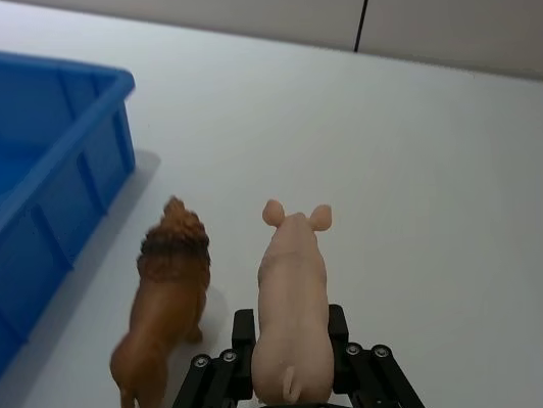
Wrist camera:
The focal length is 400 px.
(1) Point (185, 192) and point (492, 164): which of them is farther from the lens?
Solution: point (492, 164)
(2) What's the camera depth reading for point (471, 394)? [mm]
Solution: 198 mm
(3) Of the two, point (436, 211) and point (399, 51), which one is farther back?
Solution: point (399, 51)
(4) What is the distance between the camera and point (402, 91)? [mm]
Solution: 423 mm
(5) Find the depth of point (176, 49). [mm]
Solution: 459 mm
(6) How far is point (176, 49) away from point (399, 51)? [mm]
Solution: 261 mm
